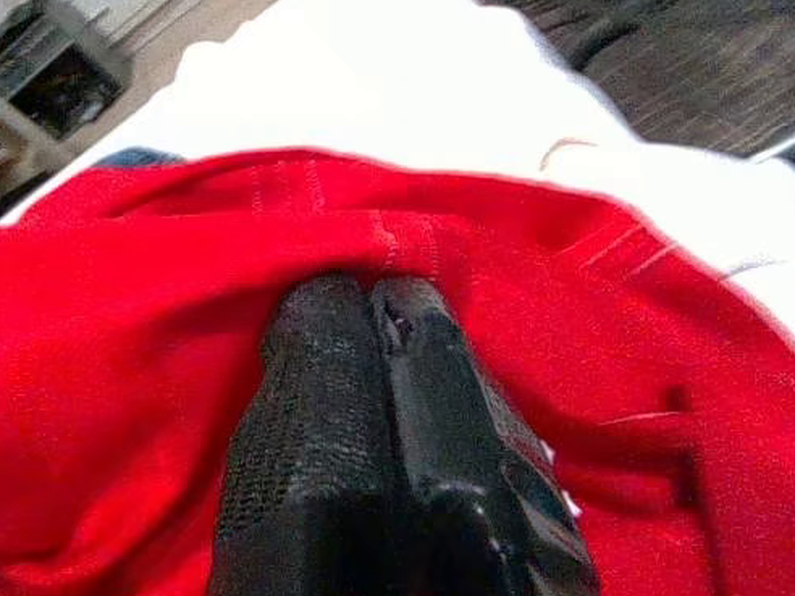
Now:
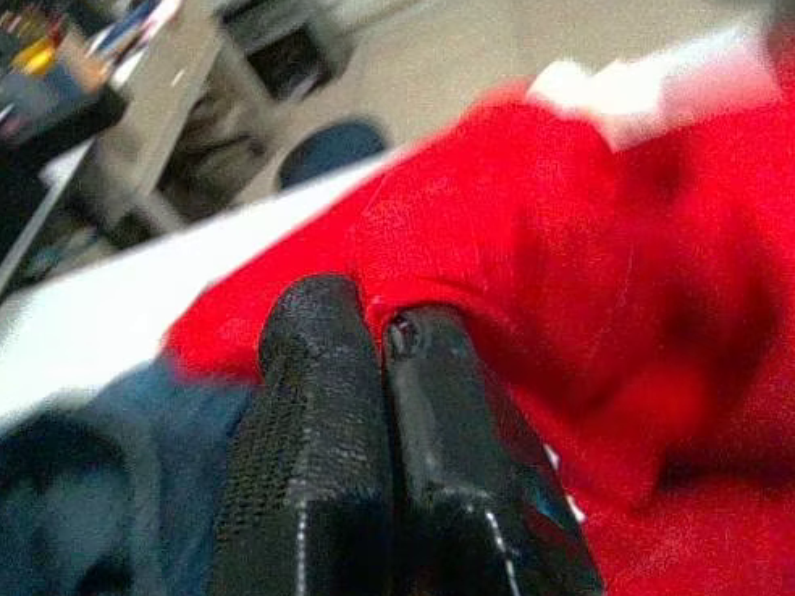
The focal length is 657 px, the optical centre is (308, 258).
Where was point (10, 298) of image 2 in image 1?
out of view
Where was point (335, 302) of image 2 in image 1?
on the gripper
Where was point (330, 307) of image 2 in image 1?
on the gripper
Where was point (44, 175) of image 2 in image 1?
out of view
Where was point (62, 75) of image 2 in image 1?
out of view
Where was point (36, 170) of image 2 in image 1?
out of view
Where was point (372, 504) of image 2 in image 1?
on the gripper
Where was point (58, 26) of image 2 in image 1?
out of view
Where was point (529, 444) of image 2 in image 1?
on the gripper
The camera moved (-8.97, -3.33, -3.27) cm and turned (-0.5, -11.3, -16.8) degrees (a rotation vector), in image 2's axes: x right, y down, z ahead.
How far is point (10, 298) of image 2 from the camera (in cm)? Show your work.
In image 1: out of view, so can't triangulate
Depth by eye ≈ 71.7 cm
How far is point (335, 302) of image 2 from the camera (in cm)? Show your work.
In image 1: it moves with the camera, so can't triangulate
Depth by eye ≈ 7.9 cm
